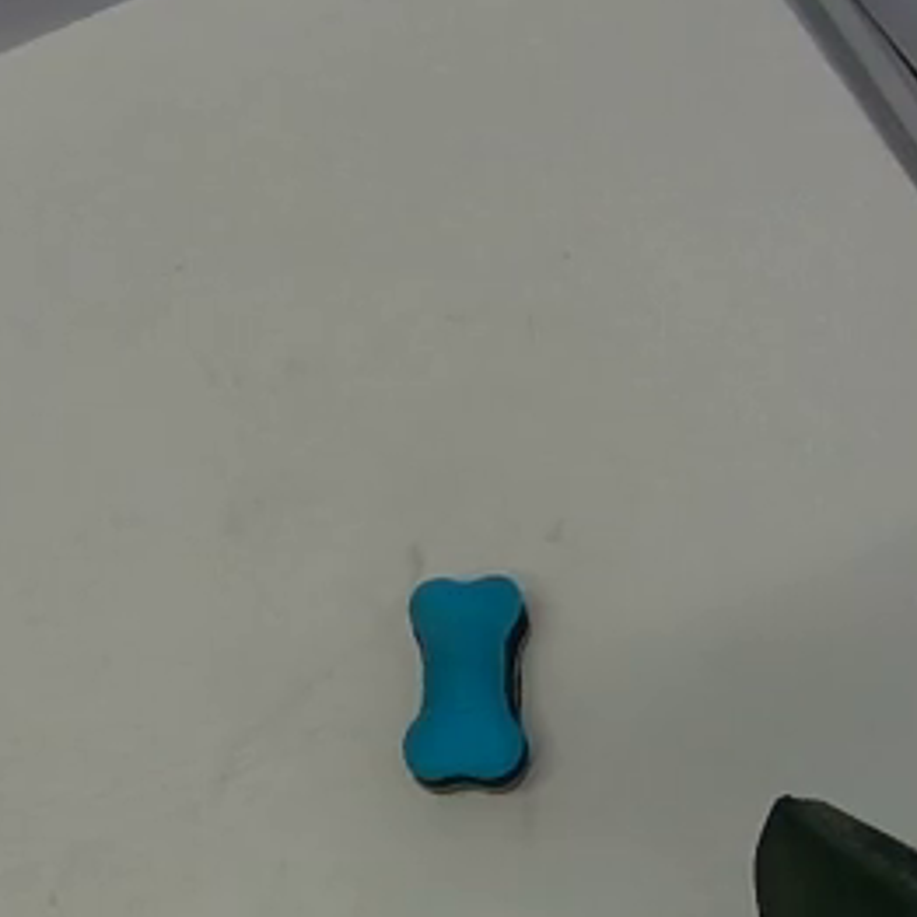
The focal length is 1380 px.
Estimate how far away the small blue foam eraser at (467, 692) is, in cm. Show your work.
True span ≈ 6.9 cm
Edge pixels: (467, 582), (467, 785)
Span in the image = 785 - 582 = 203 px
Distance from the camera = focal length × true span / span in the image = 1380 × 6.9 / 203 = 46.9 cm
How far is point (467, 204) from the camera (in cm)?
55.3
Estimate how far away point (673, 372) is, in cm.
50.3
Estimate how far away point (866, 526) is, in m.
0.465
